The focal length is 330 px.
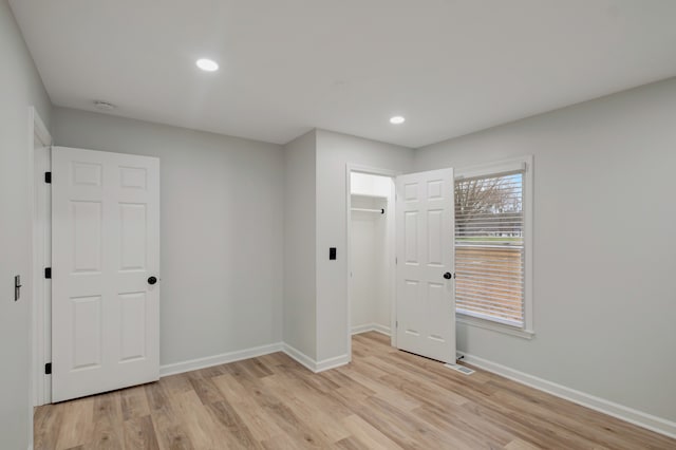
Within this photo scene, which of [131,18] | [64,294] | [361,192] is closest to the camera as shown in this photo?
[131,18]

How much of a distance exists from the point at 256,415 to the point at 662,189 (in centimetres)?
358

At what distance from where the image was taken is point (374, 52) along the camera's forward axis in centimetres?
212

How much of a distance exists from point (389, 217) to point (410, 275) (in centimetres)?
106

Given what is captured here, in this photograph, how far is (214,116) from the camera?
10.7 feet

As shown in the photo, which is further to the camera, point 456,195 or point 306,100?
point 456,195

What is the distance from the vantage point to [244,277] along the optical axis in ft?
12.9

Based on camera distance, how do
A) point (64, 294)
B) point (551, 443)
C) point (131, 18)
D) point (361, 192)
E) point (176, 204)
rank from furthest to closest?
point (361, 192), point (176, 204), point (64, 294), point (551, 443), point (131, 18)

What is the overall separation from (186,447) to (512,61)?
3419mm

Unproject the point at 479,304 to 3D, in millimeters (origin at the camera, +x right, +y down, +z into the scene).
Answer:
(1566, 886, 3691)

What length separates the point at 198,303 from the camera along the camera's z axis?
363 centimetres

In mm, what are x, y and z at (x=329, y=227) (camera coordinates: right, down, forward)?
(-99, 29, 3676)

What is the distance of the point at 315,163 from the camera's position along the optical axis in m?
3.61

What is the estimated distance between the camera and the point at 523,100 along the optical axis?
287 centimetres

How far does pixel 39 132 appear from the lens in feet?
7.99

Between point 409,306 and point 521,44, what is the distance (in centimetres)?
295

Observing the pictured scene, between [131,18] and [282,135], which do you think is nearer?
[131,18]

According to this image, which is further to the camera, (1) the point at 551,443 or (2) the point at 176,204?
(2) the point at 176,204

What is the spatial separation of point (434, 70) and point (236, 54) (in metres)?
1.36

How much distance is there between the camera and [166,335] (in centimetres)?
344

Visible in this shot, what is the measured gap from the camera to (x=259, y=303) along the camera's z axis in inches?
159

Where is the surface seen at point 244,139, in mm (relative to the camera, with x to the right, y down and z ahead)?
(-1122, -1020, 3988)

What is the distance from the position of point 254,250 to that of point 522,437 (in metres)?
3.10
